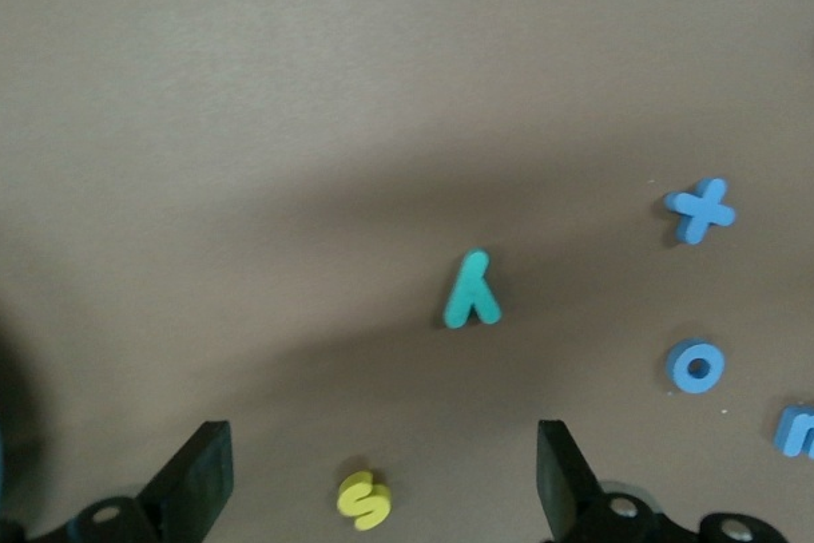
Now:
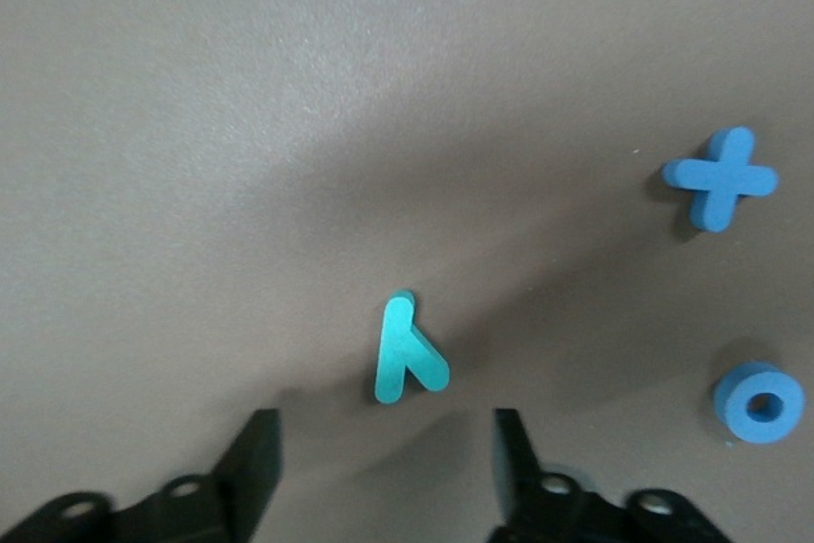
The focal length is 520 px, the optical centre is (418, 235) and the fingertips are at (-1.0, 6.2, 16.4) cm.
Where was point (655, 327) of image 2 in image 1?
[639, 303]
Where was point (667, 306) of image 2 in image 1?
[649, 290]
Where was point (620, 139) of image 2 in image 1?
[642, 171]
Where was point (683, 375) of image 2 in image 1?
[650, 339]
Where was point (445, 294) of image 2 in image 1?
[506, 257]
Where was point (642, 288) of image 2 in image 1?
[636, 275]
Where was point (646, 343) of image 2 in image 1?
[630, 313]
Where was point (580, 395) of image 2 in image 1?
[580, 344]
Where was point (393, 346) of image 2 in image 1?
[465, 287]
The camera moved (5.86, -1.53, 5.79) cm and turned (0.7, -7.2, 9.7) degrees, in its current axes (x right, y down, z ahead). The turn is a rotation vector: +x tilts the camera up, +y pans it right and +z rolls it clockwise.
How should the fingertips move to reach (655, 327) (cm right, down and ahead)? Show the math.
In image 1: (639, 303)
Lens distortion: small
Corrected for the turn = (639, 303) rotated by (-0.7, 7.2, -9.7) degrees = (731, 268)
Disparity in x = 731 − 655 = 76 px
Pixels from centre = 731 − 418 = 313 px
Depth = (focal length × move right − pixels from centre × move ahead) / disparity = (520 × 5.86 − 313 × 5.79) / 76 = (3047.2 − 1812.27) / 76 = 1234.93 / 76 = 16.2 cm
Right of the camera = (x − centre x) × depth / focal length = (655 − 418) × 16.2 / 520 = 7.4 cm
Down from the camera = (y − centre y) × depth / focal length = (327 − 235) × 16.2 / 520 = 2.9 cm
Offset = (right, down, depth) − fingertips = (7.4, 2.9, 16.2) − (-1.0, 6.2, 16.4) = (8.4, -3.3, -0.2) cm
Is that point where the fingertips would close? no
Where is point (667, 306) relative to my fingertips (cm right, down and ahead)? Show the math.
In image 1: (649, 290)
Lens distortion: small
Corrected for the turn = (649, 290) rotated by (-0.7, 7.2, -9.7) degrees = (739, 252)
Disparity in x = 739 − 667 = 72 px
Pixels from centre = 739 − 418 = 321 px
Depth = (focal length × move right − pixels from centre × move ahead) / disparity = (520 × 5.86 − 321 × 5.79) / 72 = (3047.2 − 1858.59) / 72 = 1188.61 / 72 = 16.5 cm
Right of the camera = (x − centre x) × depth / focal length = (667 − 418) × 16.5 / 520 = 7.9 cm
Down from the camera = (y − centre y) × depth / focal length = (306 − 235) × 16.5 / 520 = 2.3 cm
Offset = (right, down, depth) − fingertips = (7.9, 2.3, 16.5) − (-1.0, 6.2, 16.4) = (8.9, -3.9, 0.1) cm
Is that point where the fingertips would close? no
